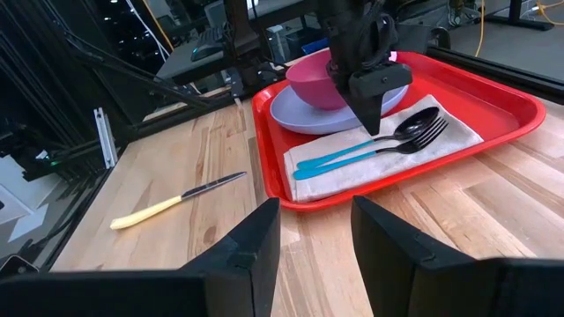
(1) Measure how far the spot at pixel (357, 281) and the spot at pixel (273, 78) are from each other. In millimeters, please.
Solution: 572 mm
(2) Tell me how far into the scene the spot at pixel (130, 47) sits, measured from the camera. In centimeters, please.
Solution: 342.3 cm
